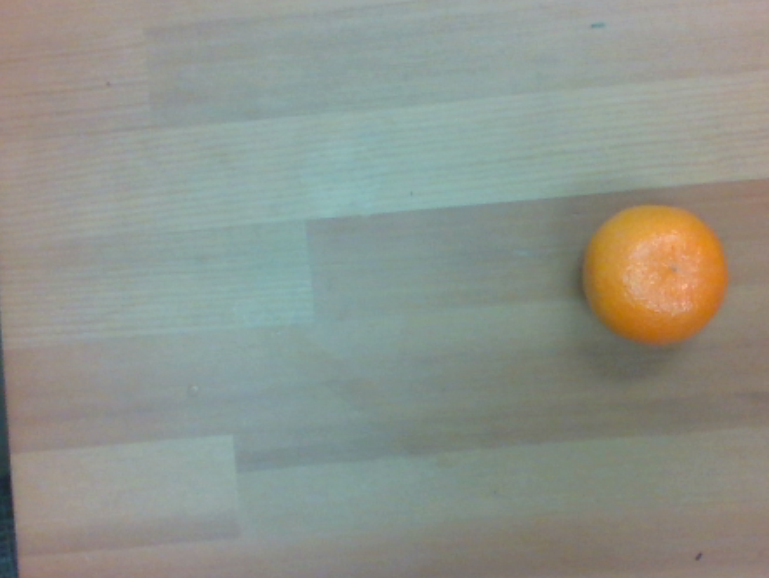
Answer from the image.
Q: Planning a pinch grasp: is the tangerine located at (653, 275) narrower than the 9.3 cm finger gap? Format: JSON
A: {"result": true}
Q: From this vantage point, how far off is the tangerine located at (653, 275)? I need it in cm. Format: JSON
A: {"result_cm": 37.5}
